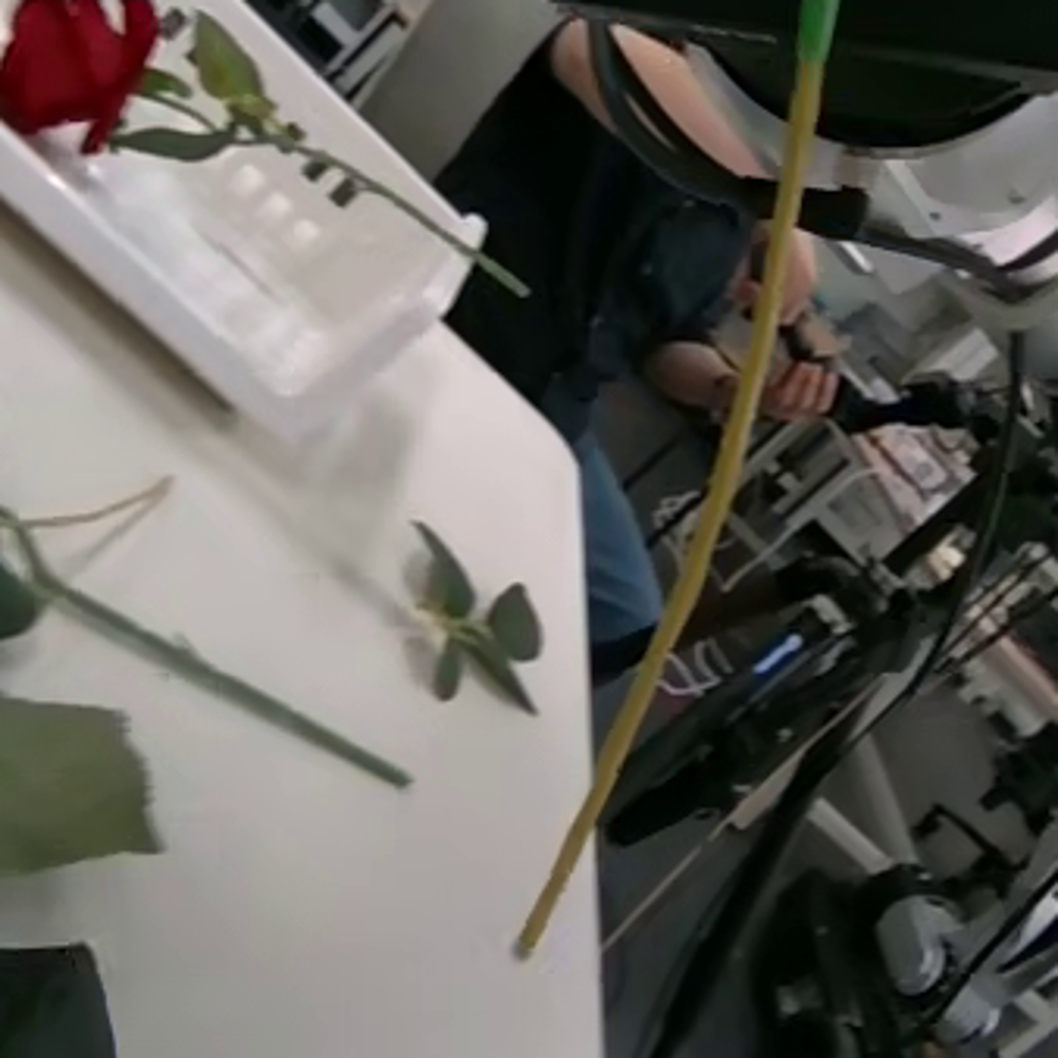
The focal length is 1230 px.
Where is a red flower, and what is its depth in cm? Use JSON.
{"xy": [51, 64], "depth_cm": 62.0}
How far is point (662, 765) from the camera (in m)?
1.224
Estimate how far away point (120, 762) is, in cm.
35.2
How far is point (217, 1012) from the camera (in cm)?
34.7
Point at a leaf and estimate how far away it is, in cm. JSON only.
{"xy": [514, 627], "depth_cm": 68.5}
